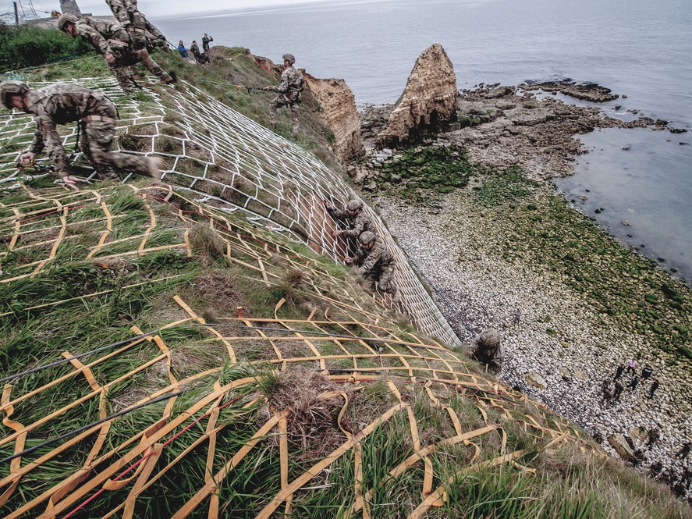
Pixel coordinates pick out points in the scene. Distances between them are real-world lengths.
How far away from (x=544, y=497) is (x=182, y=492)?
175 cm

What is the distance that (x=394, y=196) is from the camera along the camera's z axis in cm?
1761

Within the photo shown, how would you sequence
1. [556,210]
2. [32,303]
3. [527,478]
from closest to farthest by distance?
[527,478]
[32,303]
[556,210]

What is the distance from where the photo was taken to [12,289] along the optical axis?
251 centimetres

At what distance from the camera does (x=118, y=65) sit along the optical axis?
6.75 m

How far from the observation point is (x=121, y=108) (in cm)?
619

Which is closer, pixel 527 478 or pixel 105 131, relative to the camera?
pixel 527 478

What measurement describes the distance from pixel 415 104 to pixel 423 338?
21.8m

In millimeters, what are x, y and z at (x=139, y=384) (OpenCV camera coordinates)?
(-1187, 717, 2002)

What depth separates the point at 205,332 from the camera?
2456 millimetres

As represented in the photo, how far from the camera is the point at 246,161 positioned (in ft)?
21.1

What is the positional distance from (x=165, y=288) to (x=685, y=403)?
11663 mm

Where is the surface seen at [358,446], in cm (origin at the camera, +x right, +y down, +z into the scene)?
(7, 99, 181)

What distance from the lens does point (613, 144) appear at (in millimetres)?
24468

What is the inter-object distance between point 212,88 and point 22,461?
39.2 feet

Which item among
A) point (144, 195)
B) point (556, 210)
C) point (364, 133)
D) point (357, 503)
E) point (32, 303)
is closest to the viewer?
point (357, 503)

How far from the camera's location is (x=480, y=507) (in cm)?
168

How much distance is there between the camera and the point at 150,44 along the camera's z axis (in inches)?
349

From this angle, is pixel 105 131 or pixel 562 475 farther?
pixel 105 131

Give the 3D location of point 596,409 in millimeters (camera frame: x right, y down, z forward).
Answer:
(6110, 3645, 8204)

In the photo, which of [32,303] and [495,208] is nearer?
[32,303]

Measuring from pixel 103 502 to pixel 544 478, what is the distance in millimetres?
2315

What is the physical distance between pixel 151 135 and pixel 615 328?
1286 cm
